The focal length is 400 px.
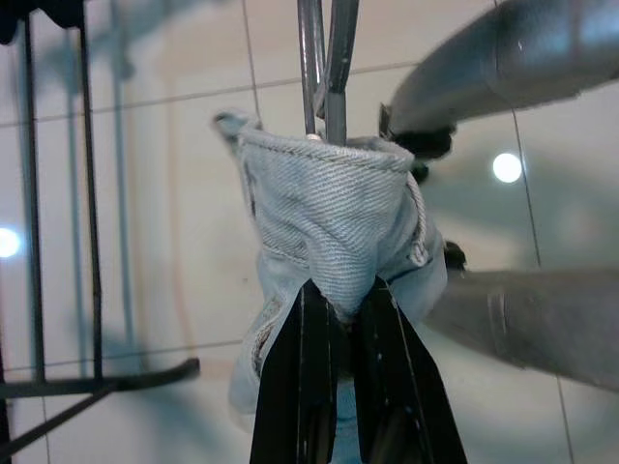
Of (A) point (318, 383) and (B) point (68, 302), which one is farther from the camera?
(B) point (68, 302)

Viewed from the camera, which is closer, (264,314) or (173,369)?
(264,314)

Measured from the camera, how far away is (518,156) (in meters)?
0.801

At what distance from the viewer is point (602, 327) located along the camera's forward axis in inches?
8.97

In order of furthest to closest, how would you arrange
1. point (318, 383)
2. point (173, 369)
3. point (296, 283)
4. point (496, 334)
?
point (173, 369) → point (496, 334) → point (296, 283) → point (318, 383)

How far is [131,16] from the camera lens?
33.78 inches

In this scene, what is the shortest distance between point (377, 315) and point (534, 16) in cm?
29.1

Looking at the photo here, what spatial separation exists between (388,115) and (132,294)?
0.639 metres

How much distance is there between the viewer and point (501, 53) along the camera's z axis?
0.960ft

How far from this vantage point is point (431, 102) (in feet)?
1.275

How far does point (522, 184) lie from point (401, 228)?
2.706 ft

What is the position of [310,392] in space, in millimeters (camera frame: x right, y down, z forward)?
(0, 28, 69)

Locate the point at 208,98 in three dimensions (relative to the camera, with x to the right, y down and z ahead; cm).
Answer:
(-22.2, -29.3, 84.0)

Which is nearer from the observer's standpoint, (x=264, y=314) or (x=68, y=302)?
(x=264, y=314)

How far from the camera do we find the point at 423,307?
0.129 metres

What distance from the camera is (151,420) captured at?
81.5 centimetres

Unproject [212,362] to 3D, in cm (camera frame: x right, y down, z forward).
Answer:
(-20.7, 27.2, 81.5)

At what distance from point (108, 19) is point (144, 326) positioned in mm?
682

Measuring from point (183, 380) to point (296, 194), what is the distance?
0.845m

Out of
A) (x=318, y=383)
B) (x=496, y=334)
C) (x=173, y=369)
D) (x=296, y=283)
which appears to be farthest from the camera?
(x=173, y=369)

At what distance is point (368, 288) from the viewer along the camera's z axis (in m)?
0.085

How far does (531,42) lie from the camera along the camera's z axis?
27.2 cm

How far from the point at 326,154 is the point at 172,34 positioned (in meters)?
0.941
